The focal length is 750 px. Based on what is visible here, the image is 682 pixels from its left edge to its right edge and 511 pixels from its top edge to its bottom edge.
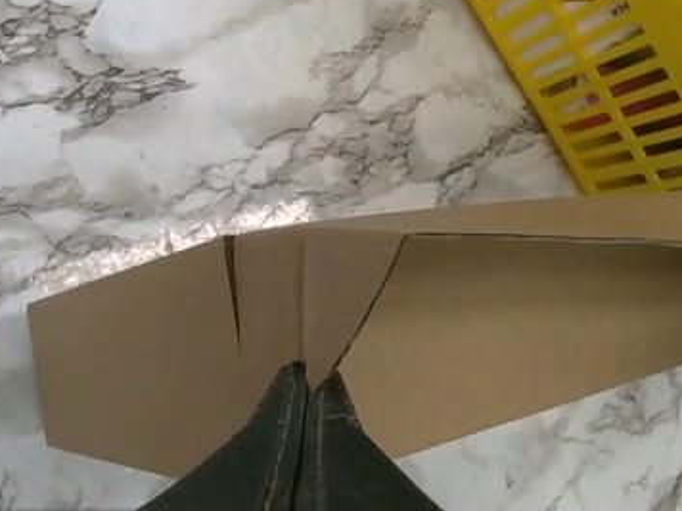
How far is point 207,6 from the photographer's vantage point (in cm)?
40.0

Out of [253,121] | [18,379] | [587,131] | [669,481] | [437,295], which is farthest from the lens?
[669,481]

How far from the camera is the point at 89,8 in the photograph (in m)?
0.36

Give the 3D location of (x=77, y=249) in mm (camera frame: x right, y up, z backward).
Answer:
(-121, 2, -345)

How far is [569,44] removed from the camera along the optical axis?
0.45 metres

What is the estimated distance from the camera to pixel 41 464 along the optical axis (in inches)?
12.67

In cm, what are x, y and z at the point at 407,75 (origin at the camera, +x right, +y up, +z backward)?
(4.1, 11.0, -46.7)

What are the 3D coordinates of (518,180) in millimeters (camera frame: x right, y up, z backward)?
(119, 50, -504)

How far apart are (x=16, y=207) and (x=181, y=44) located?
120mm

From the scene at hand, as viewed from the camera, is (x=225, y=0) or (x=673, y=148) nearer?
(x=225, y=0)

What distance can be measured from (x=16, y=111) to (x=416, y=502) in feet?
1.03

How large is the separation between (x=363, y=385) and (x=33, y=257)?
20.4 centimetres

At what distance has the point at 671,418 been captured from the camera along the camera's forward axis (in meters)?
0.56

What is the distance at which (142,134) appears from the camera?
1.213ft

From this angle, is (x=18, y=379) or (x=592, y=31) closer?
(x=18, y=379)

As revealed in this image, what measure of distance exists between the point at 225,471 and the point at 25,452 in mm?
266

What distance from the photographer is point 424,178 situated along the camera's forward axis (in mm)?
461

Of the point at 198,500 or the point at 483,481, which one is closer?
the point at 198,500

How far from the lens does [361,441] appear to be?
3.99 inches

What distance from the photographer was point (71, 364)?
27.9 centimetres

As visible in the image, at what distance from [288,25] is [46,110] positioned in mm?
145

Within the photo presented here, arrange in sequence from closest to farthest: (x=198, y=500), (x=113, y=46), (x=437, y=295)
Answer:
1. (x=198, y=500)
2. (x=437, y=295)
3. (x=113, y=46)

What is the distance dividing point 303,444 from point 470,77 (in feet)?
1.40
